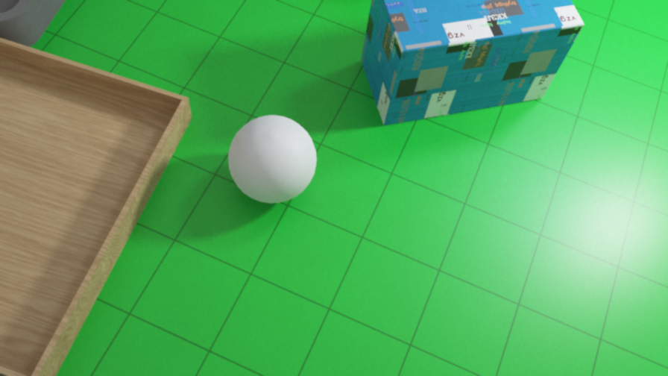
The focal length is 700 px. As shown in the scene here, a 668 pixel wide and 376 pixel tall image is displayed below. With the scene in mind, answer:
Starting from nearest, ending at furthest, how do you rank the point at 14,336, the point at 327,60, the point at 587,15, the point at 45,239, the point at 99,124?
the point at 14,336
the point at 45,239
the point at 99,124
the point at 327,60
the point at 587,15

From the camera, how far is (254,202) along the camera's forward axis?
46.7 centimetres

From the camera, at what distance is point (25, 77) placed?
0.498m

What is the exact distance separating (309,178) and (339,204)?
0.039 meters

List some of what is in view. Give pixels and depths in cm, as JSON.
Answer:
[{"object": "ball", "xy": [272, 159], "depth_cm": 42.3}, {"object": "box", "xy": [463, 54], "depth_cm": 45.3}]

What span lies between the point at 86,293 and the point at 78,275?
2.5 centimetres

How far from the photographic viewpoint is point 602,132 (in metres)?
0.519

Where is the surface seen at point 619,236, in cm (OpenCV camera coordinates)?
(19.5, 3.3, 47.7)

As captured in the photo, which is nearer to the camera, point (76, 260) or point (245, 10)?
point (76, 260)

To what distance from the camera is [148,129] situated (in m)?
0.485

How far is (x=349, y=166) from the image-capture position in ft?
1.598

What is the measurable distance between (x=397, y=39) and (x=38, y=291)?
27.0cm

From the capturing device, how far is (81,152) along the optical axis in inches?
18.57

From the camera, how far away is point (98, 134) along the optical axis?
0.480 meters

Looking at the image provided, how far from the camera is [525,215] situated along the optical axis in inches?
18.87

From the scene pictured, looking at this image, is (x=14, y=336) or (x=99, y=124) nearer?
(x=14, y=336)

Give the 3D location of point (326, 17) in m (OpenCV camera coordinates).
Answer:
(-0.006, -0.135, 0.553)

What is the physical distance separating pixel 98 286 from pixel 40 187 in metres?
0.085
